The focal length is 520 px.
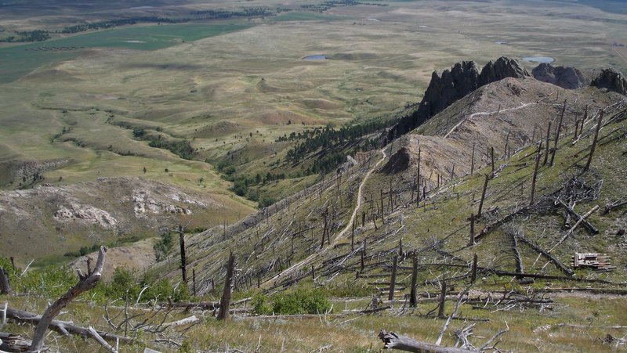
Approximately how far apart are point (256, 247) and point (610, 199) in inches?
1718

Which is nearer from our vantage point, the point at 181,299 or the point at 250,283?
the point at 181,299

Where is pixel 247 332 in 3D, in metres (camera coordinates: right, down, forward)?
(-2.49, 5.85, 19.44)

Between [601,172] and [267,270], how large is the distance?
1412 inches

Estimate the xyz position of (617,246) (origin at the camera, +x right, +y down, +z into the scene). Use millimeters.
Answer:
(23184, 5325, 39531)

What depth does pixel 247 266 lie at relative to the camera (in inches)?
2594

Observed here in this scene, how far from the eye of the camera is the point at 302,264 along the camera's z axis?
181ft

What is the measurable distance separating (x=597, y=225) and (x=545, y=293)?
10.9 metres

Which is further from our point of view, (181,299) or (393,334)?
(181,299)

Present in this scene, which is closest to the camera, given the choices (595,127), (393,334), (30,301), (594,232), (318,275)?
(393,334)

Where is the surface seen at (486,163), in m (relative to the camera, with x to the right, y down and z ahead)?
(26.53, -2.05, 79.50)

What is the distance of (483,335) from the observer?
23.7 metres

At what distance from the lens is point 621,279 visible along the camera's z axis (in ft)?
119

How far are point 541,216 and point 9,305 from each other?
41.2m

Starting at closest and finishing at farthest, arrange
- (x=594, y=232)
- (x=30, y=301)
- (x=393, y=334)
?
1. (x=393, y=334)
2. (x=30, y=301)
3. (x=594, y=232)

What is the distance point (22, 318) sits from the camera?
46.4 feet

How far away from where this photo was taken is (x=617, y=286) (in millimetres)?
35375

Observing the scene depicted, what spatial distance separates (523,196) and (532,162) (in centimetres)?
1129

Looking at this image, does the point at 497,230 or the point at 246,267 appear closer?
the point at 497,230

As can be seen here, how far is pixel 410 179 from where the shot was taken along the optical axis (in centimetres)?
7050

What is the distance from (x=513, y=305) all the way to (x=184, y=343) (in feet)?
81.7

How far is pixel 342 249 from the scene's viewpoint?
54.7 m

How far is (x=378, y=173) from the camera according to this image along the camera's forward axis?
78.2 m
